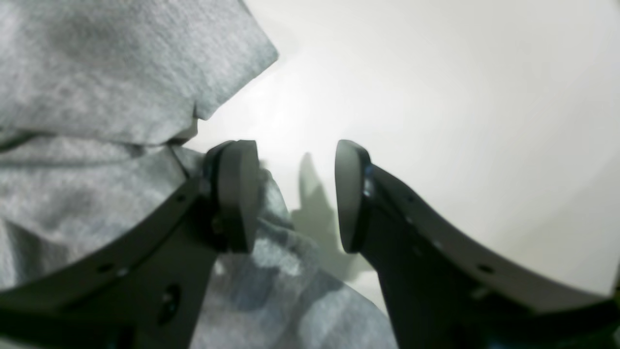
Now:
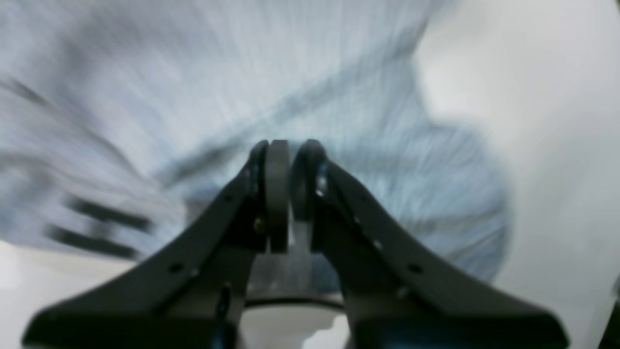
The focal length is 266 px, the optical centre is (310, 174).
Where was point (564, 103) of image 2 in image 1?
[555, 208]
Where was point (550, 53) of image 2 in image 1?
[547, 168]
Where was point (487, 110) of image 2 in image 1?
[485, 222]
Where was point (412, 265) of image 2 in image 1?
on the gripper
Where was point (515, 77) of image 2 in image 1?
[512, 192]
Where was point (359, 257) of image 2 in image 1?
on the gripper
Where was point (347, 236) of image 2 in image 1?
on the gripper
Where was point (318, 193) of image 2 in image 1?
on the gripper
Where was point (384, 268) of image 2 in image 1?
on the gripper
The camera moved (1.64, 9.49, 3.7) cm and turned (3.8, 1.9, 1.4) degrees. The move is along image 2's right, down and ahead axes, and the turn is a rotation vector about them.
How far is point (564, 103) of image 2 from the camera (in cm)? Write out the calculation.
Same point in image 1: (555, 208)
Lens distortion: small
Corrected for the turn = (555, 208) rotated by (-3.8, -1.9, -1.4) degrees = (542, 219)
Parallax in y = 219 - 103 = 116 px
Pixels from centre = 219 - 174 = 45 px
Depth = (focal length × move down - pixels from centre × move ahead) / parallax = (266 × 9.49 - 45 × 3.7) / 116 = (2524.34 - 166.5) / 116 = 2357.84 / 116 = 20.3 cm
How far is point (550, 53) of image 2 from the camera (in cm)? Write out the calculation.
Same point in image 1: (547, 168)
Lens distortion: small
Corrected for the turn = (547, 168) rotated by (-3.8, -1.9, -1.4) degrees = (532, 180)
Parallax in y = 180 - 53 = 127 px
Pixels from centre = 180 - 174 = 6 px
Depth = (focal length × move down - pixels from centre × move ahead) / parallax = (266 × 9.49 - 6 × 3.7) / 127 = (2524.34 - 22.2) / 127 = 2502.14 / 127 = 19.7 cm
